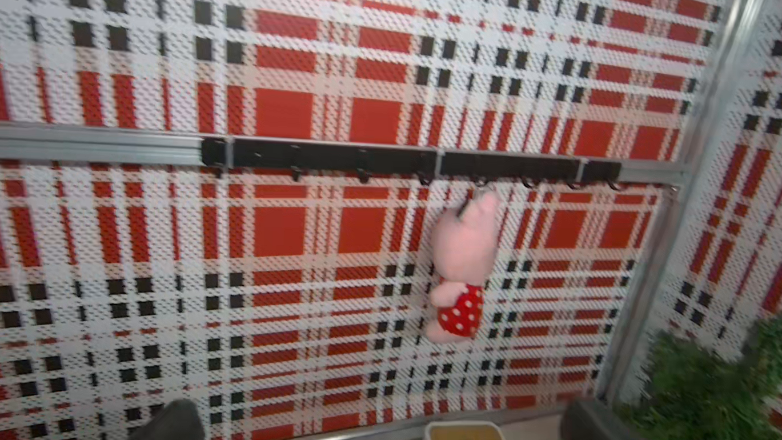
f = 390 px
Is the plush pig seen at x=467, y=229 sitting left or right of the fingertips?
right
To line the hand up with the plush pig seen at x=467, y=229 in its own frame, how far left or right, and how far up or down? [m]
0.112 right / 0.165 down
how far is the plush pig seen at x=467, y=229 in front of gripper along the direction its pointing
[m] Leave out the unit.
0.362
